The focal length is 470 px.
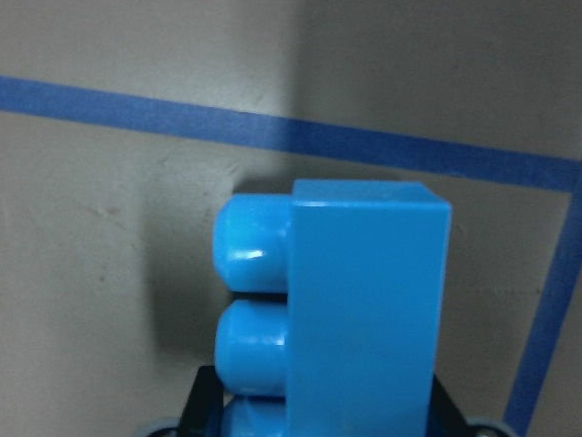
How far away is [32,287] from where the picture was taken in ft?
0.498

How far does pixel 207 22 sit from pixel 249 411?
0.113m

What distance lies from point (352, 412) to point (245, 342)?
34 millimetres

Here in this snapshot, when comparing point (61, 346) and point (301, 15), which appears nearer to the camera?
point (301, 15)

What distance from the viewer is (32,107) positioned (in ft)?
0.449

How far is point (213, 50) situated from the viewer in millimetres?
134

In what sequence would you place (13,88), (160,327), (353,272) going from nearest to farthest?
(353,272)
(13,88)
(160,327)

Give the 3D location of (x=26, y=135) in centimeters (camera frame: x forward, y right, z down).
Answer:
(13.9, -7.9, -2.5)

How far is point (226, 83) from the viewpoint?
5.36 inches

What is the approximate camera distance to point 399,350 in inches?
4.73

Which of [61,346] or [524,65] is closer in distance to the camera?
[524,65]

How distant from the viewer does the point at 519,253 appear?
15.1 centimetres

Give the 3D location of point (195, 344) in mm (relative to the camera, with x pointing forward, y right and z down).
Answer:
(158, -32, 42)

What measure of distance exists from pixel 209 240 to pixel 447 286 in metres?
0.078

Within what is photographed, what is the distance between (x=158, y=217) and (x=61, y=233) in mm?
31

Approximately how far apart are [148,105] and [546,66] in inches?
4.58

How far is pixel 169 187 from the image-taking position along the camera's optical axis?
144mm

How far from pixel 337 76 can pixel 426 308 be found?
6.9 centimetres

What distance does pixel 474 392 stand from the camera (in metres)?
0.164

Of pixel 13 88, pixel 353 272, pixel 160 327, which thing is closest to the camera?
pixel 353 272

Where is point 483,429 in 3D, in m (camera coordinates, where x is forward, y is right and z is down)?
(0.111, 0.045, 0.050)

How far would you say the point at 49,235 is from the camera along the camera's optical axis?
14.7cm

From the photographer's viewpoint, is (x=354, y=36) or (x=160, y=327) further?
(x=160, y=327)
